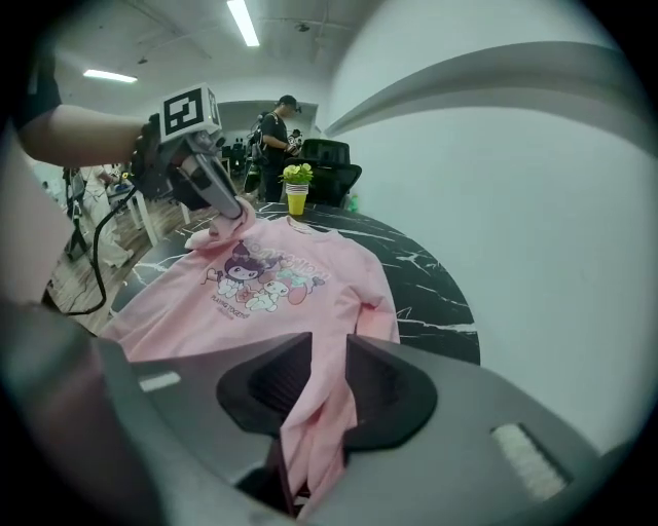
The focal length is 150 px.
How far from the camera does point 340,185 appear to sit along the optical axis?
3.577 feet

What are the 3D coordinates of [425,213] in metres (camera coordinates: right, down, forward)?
(0.500, -0.243, 0.755)

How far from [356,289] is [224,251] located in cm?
26.8

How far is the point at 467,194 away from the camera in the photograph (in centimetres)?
50.3

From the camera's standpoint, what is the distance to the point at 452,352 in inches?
7.31

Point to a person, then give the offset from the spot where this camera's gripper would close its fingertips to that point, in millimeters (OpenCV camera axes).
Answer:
(272, 143), offset (-638, -1281, 1270)

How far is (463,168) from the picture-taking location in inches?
19.64

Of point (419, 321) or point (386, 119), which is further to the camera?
point (386, 119)

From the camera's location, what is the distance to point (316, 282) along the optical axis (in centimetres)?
25.2

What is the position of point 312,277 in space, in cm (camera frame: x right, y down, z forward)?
(-3.6, 3.4, 26.1)

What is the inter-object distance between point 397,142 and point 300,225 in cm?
104.6

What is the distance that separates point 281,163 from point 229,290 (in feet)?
5.95

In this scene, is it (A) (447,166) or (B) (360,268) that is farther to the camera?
(A) (447,166)

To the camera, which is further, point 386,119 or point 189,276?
point 386,119

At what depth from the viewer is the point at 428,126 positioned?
631mm

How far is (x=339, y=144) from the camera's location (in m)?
0.84

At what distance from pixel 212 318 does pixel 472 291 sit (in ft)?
2.64

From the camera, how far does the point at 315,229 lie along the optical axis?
1.486 feet
